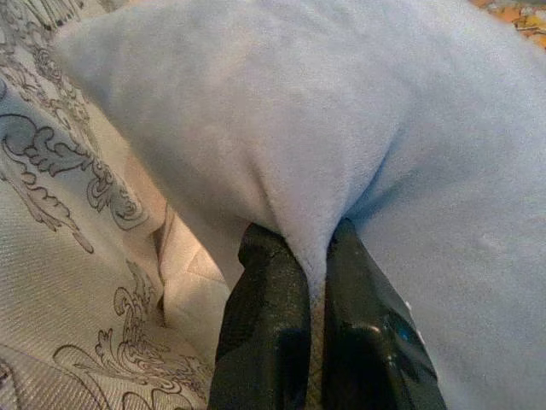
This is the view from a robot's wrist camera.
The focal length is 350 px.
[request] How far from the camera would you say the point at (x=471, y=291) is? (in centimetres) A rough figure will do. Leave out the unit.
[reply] 10
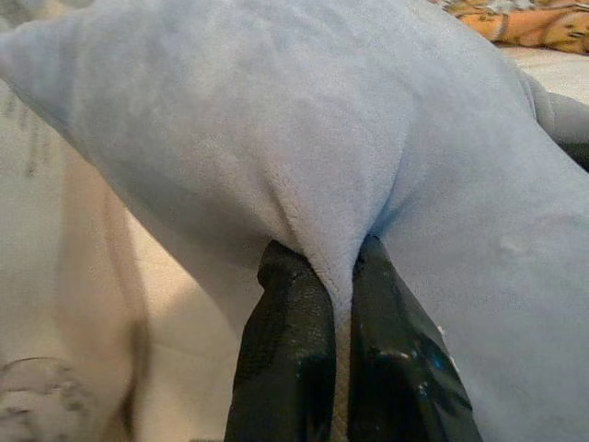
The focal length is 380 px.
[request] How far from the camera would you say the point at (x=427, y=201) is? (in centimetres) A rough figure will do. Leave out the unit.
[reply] 11
